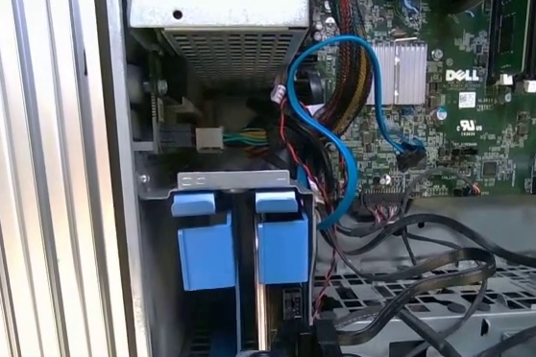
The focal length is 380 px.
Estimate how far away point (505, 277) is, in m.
0.289
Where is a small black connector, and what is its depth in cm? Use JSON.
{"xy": [412, 156], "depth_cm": 28.8}
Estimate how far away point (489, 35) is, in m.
0.277
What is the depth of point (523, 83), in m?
0.269
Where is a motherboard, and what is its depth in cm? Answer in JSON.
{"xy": [502, 130], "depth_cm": 29.2}
